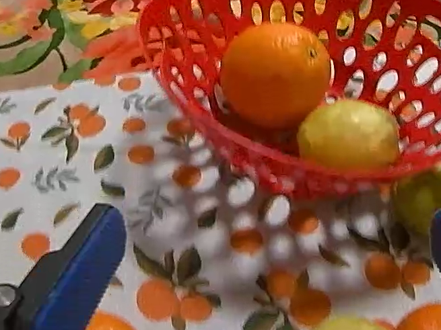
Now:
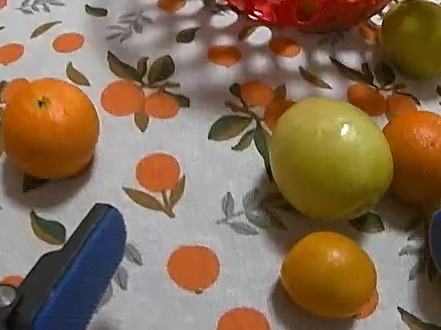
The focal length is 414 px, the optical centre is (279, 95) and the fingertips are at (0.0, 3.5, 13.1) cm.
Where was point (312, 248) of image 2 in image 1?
out of view
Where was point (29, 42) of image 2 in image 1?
[53, 231]
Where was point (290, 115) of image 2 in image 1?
out of view
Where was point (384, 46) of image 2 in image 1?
[398, 205]
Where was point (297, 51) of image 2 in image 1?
[315, 225]
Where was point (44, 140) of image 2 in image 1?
out of view
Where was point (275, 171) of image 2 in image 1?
out of view
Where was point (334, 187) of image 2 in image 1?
out of view
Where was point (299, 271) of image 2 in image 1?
out of view
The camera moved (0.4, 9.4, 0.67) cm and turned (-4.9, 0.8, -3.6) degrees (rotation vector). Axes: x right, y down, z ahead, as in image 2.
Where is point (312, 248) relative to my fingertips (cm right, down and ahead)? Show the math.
Same point in image 1: out of view, so can't triangulate
Estimated depth: about 14.1 cm
Right of the camera: about 1.2 cm
Down from the camera: about 5.5 cm
From the fingertips = (right, down, depth) - fingertips = (1.2, 5.5, 14.1) - (0.0, 3.5, 13.1) = (1.2, 2.0, 1.0) cm
Between the fingers? no
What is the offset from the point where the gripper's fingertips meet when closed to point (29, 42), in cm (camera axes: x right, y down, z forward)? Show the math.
Same point in image 1: (53, 231)
Lens distortion: too large to triangulate
Estimated depth: about 22.9 cm
Right of the camera: about -16.0 cm
Down from the camera: about -3.4 cm
From the fingertips = (right, down, depth) - fingertips = (-16.0, -3.4, 22.9) - (0.0, 3.5, 13.1) = (-16.0, -6.9, 9.8) cm
Between the fingers? no
